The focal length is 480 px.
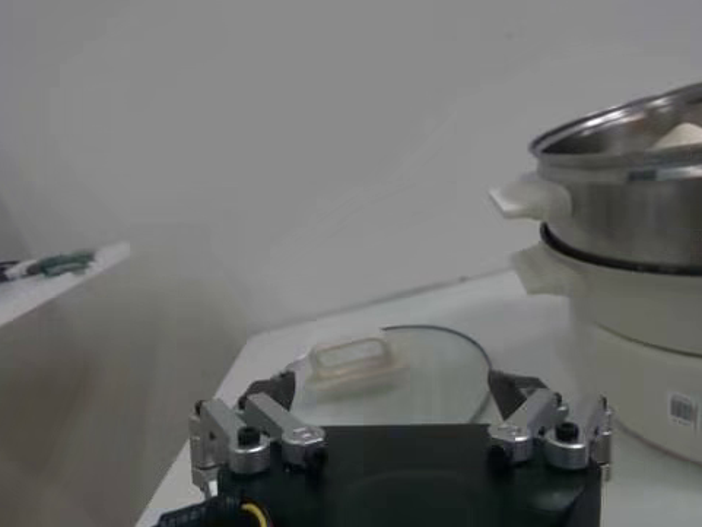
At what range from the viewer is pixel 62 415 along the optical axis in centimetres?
88.1

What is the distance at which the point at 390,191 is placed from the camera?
71.1 centimetres

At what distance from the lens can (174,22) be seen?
661 mm

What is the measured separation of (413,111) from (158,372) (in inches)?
23.87

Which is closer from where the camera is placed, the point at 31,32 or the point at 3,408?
the point at 31,32

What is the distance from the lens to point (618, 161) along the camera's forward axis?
0.266 meters

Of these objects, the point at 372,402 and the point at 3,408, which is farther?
the point at 3,408

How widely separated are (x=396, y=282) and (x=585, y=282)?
0.440m

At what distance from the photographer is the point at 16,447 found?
912 millimetres

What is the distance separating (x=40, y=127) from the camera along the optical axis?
0.721 meters

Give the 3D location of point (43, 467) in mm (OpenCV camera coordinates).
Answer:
(-587, 389, 923)

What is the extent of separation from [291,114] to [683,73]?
0.539m

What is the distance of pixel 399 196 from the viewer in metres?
0.712

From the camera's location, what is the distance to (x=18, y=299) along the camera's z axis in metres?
0.487

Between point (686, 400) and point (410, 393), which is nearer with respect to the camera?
point (686, 400)

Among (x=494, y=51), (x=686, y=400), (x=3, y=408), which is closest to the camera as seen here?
(x=686, y=400)

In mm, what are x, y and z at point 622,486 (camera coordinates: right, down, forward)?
(185, 152, 317)

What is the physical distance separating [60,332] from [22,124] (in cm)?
33.8

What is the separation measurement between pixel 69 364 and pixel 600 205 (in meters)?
0.877

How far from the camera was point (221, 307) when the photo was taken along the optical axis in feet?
2.593

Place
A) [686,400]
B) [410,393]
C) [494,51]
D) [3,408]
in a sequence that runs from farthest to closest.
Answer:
[3,408], [494,51], [410,393], [686,400]

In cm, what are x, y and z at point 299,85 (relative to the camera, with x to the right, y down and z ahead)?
(-7.1, -24.8, 67.4)

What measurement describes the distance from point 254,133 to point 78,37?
27.3 centimetres
